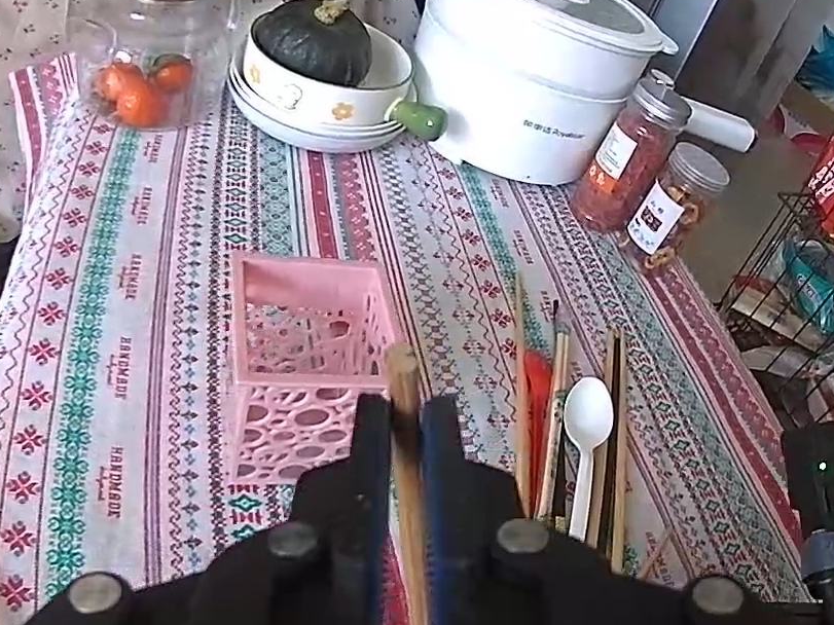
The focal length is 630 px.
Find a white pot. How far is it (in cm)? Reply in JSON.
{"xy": [535, 82], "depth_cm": 51.3}
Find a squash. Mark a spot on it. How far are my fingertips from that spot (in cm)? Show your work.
Where the fingertips would meet: at (403, 420), depth ≈ 13.1 cm
Squash: at (320, 71), depth ≈ 49.0 cm
Forward = object depth - fingertip depth = 49.0 - 13.1 = 35.9 cm
Right of the fingertips ≈ -6.7 cm
Down from the fingertips ≈ -18.3 cm
Total distance = sqrt(forward^2 + right^2 + down^2) = sqrt(35.9^2 + (-6.7)^2 + (-18.3)^2) = 40.8 cm
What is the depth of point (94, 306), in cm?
34.7
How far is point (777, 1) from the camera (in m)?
0.834
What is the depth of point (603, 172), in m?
0.561
